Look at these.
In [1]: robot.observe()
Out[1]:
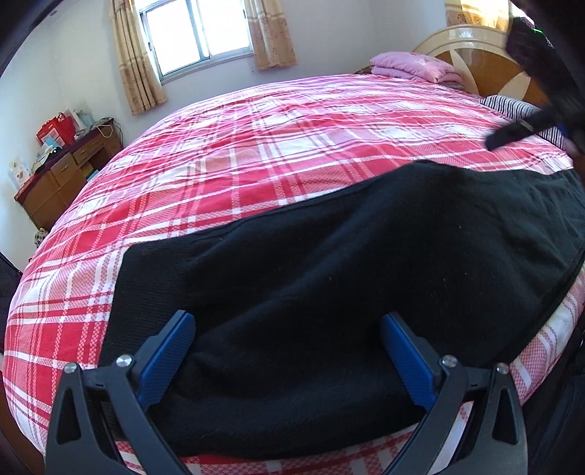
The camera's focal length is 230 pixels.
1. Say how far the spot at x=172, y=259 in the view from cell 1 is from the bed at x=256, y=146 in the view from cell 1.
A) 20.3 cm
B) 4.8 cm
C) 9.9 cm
A) 20.3 cm
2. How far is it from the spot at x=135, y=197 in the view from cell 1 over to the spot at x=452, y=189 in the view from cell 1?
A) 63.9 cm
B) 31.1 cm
B) 31.1 cm
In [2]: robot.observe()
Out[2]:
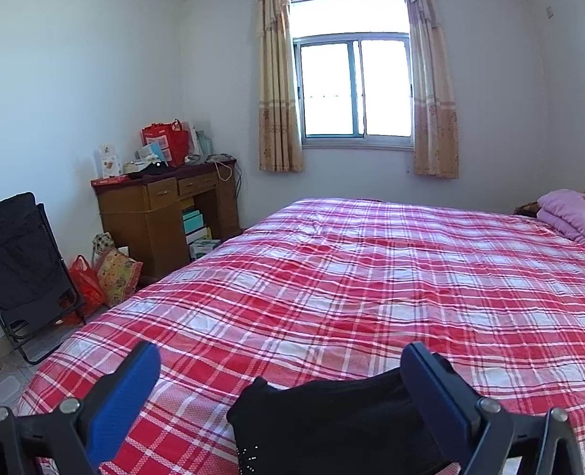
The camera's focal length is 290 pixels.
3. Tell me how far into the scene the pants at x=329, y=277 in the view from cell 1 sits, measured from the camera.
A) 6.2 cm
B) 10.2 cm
B) 10.2 cm
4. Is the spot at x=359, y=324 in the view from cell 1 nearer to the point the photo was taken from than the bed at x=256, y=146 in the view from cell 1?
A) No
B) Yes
B) Yes
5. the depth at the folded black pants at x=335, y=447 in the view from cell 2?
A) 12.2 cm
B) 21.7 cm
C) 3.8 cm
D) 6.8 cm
B) 21.7 cm
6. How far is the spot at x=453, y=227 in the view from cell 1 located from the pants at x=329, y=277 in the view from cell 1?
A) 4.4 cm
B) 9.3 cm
B) 9.3 cm
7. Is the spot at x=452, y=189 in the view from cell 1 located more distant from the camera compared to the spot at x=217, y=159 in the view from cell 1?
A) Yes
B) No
B) No
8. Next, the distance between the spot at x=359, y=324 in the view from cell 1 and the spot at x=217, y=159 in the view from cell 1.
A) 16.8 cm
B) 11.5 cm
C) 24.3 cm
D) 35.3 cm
C) 24.3 cm
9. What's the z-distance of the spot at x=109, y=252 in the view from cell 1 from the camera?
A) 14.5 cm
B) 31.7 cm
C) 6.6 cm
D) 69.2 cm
A) 14.5 cm
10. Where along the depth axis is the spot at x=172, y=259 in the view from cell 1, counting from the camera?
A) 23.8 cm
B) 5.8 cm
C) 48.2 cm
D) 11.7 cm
D) 11.7 cm
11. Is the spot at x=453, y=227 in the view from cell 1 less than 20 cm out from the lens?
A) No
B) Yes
B) Yes
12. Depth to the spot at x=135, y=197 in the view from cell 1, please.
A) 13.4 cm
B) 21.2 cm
B) 21.2 cm
